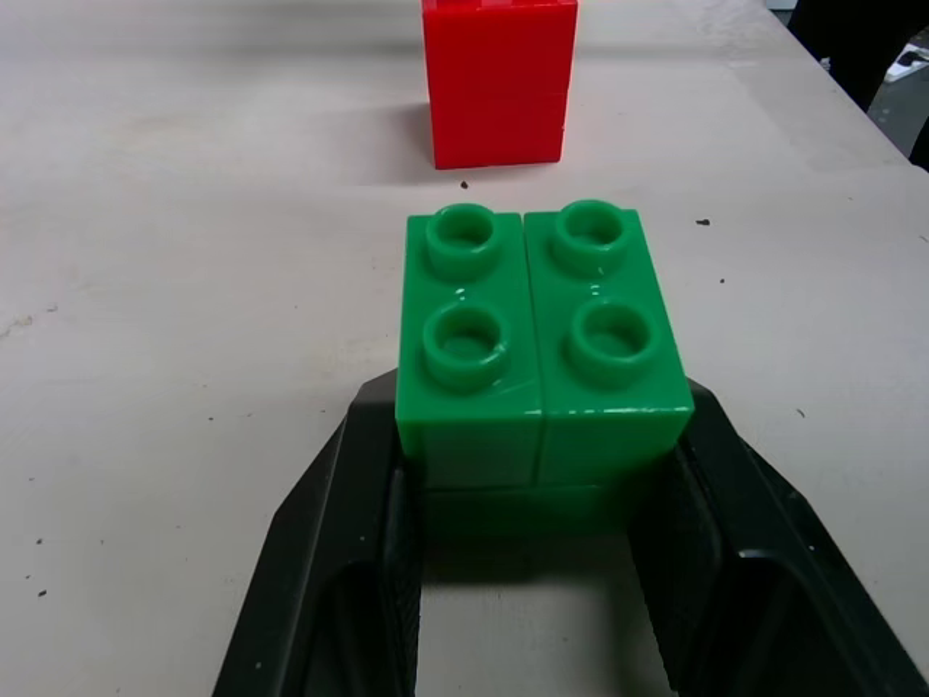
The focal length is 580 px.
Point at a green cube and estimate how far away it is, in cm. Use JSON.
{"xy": [469, 391], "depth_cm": 6.6}
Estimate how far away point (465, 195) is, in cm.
14.1
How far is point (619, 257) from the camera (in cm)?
7.5
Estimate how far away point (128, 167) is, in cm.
14.9
